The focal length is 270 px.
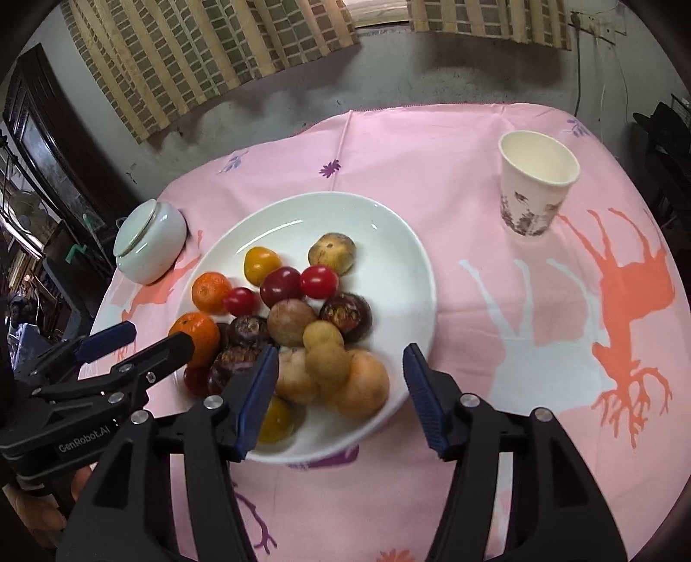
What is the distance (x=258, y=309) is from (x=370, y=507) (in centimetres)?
19.7

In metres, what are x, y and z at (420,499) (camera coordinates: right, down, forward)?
(0.055, 0.152, 0.134)

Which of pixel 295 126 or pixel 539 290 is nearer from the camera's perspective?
pixel 539 290

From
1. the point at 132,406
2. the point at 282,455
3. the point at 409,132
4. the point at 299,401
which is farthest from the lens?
the point at 409,132

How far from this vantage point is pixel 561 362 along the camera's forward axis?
0.469 ft

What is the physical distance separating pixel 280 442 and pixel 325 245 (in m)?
0.164

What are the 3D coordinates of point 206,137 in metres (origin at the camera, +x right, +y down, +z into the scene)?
(-0.541, -0.575, 0.839)

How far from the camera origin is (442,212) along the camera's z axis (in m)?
0.244

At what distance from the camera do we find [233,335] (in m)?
0.201

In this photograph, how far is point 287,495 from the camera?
0.518 ft

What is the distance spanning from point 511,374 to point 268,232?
273 mm

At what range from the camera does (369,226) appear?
0.243 metres

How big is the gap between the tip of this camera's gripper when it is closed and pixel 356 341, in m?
0.065

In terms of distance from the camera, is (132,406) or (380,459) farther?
(380,459)

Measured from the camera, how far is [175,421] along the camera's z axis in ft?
0.217

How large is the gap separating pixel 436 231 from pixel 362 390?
6.35 inches

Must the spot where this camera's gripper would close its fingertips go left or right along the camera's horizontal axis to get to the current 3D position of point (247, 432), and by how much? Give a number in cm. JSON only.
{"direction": "left", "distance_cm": 3.1}

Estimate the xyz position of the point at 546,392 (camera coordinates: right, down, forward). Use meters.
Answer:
(0.149, 0.080, 0.138)

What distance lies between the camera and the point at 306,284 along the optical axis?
21.0 centimetres

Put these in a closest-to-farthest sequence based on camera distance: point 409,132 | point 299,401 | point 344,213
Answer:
point 299,401 < point 344,213 < point 409,132

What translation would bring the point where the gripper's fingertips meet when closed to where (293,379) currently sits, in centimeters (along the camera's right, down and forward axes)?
(-3.4, 2.9, 4.0)

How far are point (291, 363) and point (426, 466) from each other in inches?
4.78

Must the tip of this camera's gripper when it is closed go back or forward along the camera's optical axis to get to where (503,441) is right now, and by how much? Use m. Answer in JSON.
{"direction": "back", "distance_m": 0.068}

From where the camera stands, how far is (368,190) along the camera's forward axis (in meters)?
0.284

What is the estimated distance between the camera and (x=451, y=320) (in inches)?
7.71

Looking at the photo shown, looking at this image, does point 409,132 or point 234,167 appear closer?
point 409,132

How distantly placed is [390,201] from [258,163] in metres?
0.254
